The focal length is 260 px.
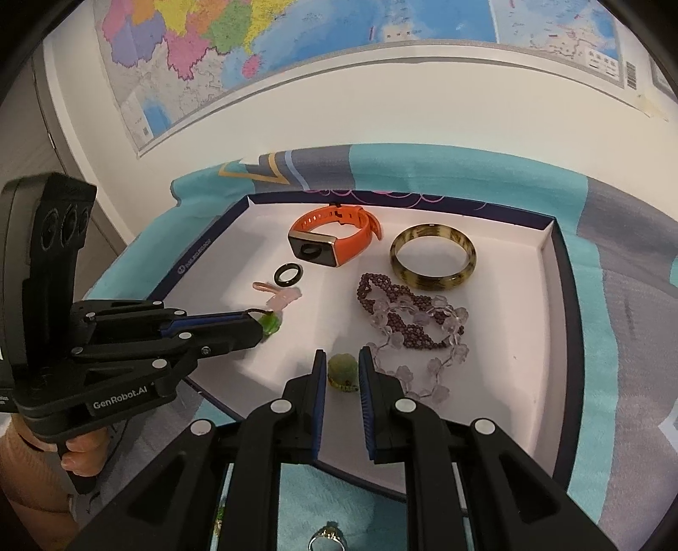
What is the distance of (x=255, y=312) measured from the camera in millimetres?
178

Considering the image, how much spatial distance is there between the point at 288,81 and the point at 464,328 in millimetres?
312

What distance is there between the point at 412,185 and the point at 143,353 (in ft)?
0.864

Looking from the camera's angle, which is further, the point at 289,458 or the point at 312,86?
the point at 312,86

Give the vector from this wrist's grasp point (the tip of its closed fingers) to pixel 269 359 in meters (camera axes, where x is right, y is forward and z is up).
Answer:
(-0.046, 0.025, -0.004)

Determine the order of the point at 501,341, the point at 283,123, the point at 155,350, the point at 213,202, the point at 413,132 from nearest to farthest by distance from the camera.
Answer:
1. the point at 155,350
2. the point at 501,341
3. the point at 413,132
4. the point at 283,123
5. the point at 213,202

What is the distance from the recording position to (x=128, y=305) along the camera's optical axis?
13.1 centimetres

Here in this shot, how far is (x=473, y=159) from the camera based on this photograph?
7.84 inches

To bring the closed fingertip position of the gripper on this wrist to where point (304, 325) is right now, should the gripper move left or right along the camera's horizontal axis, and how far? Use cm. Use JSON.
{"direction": "left", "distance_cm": 2.5}

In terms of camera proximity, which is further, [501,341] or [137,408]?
[501,341]

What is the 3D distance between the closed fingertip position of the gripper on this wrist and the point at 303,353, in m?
0.033

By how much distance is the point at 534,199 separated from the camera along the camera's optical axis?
184mm

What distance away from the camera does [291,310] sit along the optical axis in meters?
0.175

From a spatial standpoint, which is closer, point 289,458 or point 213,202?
point 289,458

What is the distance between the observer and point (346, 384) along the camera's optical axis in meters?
0.127

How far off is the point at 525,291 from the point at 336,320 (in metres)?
0.128

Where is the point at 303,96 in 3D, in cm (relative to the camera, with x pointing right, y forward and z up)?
(-4.4, 23.6, 22.9)

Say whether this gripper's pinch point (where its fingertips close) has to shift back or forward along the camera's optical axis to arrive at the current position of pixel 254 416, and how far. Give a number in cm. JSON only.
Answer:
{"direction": "back", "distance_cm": 5.7}

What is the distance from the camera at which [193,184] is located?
1.344ft

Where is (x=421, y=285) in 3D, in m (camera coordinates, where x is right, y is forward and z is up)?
(0.051, 0.157, 0.005)

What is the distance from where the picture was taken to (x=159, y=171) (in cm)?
47.8

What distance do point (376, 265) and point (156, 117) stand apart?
549 millimetres

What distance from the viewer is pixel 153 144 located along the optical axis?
16.14 inches

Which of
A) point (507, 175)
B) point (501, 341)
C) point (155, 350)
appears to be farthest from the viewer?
point (507, 175)

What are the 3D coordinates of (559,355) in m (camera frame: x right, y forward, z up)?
(0.117, 0.100, -0.033)

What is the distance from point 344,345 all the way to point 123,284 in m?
0.351

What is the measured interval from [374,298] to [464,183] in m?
0.156
